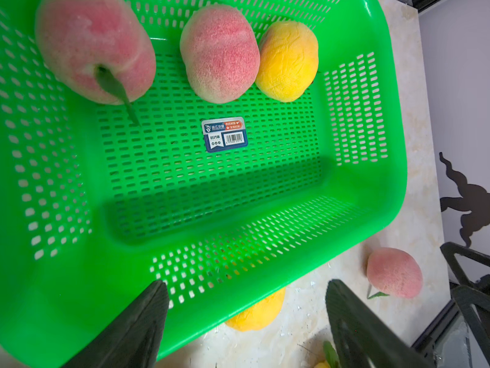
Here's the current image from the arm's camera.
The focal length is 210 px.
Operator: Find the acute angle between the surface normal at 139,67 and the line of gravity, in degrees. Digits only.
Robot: 50
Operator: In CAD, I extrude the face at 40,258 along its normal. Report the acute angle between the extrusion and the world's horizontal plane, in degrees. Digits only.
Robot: 17
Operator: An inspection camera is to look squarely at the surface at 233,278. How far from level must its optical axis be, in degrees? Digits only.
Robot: 16
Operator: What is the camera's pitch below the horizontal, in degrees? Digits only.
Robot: 62
